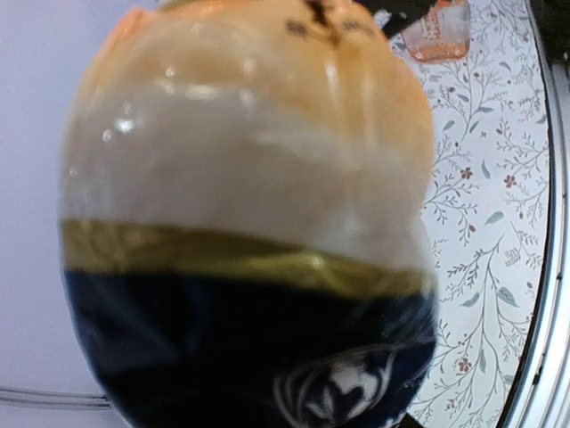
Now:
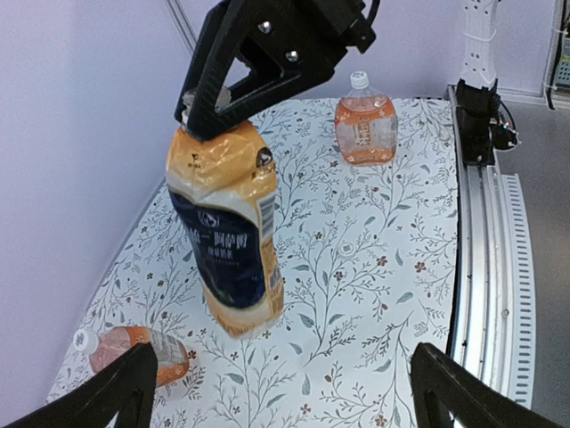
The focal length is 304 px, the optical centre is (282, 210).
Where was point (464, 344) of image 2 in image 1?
[559, 278]
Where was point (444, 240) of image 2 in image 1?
[535, 150]
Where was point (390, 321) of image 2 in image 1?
[478, 246]
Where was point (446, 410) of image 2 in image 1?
on the gripper
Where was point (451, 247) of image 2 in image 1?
[543, 159]
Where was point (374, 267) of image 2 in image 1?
[458, 180]
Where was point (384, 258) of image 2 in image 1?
[468, 169]
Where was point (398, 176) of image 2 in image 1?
[476, 75]
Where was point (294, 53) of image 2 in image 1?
moved
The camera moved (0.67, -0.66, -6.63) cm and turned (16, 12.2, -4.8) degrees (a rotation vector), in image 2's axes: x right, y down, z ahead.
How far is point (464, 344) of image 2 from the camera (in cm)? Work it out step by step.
Match in image 1: (559, 278)
Lens distortion: too large to triangulate
Depth ≈ 34.4 cm
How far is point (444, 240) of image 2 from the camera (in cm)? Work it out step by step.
Match in image 1: (535, 150)
Lens distortion: too large to triangulate
Depth ≈ 45.0 cm
